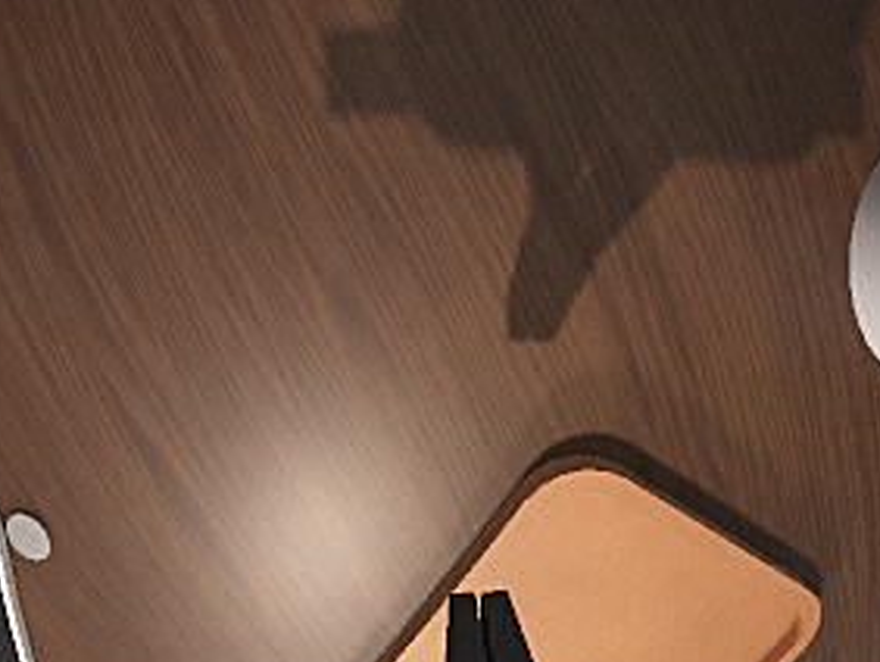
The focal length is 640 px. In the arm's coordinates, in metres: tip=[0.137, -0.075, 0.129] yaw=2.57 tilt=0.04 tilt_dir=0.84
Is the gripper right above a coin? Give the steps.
Coin: pixel (29, 535)
Going straight down, the gripper lands at: (460, 477)
Offset right in the picture ≈ -0.150 m
Offset up in the picture ≈ -0.023 m
Picture right, in the arm's axes = (cos(yaw), sin(yaw)) = (cos(2.57), sin(2.57)) = (-0.841, 0.541)
Picture up, in the arm's axes = (-sin(yaw), cos(yaw)) = (-0.541, -0.841)
Move = offset right * picture right + offset up * picture up = -0.150 * (-0.841, 0.541) + (-0.023) * (-0.541, -0.841) = (0.139, -0.062) m
Goal = tip + move = (0.137, -0.075) + (0.139, -0.062) = (0.276, -0.137) m
Distance to move = sqrt(0.139^2 + (-0.062)^2) = 0.152 m
Lined up (within 0.02 m)? 0.152 >= 0.02, so no
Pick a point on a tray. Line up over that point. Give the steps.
Tray: pixel (591, 632)
Going straight down, the gripper lands at: (460, 477)
Offset right in the picture ≈ 0.045 m
Offset up in the picture ≈ -0.060 m
Picture right, in the arm's axes = (cos(yaw), sin(yaw)) = (cos(2.57), sin(2.57)) = (-0.841, 0.541)
Picture up, in the arm's axes = (-sin(yaw), cos(yaw)) = (-0.541, -0.841)
Move = offset right * picture right + offset up * picture up = 0.045 * (-0.841, 0.541) + (-0.060) * (-0.541, -0.841) = (-0.005, 0.075) m
Goal = tip + move = (0.137, -0.075) + (-0.005, 0.075) = (0.132, 0.000) m
Distance to move = sqrt((-0.005)^2 + 0.075^2) = 0.075 m
Lined up to begin with (within 0.02 m)? 0.075 >= 0.02, so no
